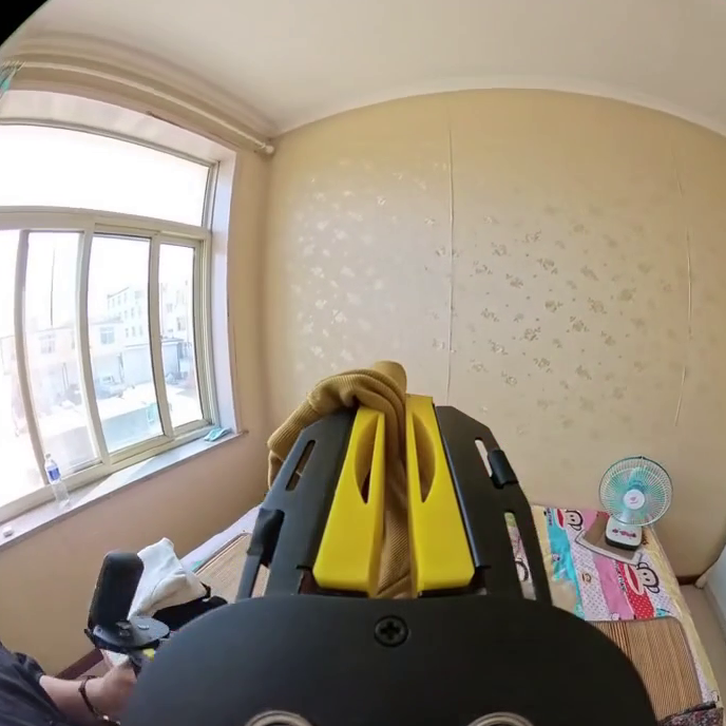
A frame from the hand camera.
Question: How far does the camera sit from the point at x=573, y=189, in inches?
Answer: 46.4 inches

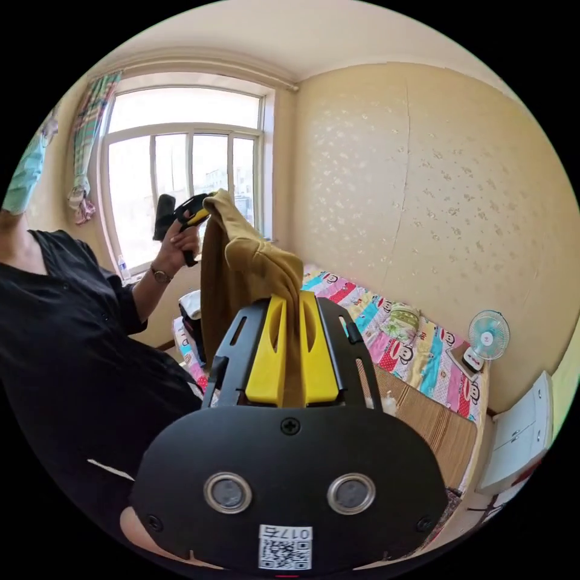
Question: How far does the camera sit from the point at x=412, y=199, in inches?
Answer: 40.6 inches

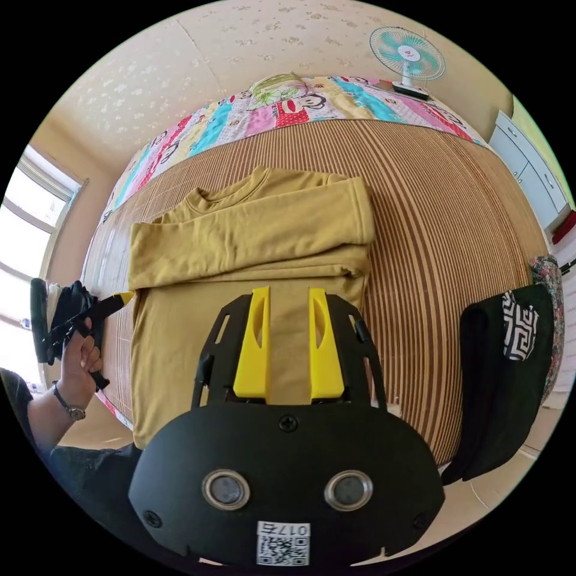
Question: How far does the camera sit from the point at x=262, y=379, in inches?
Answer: 2.5 inches

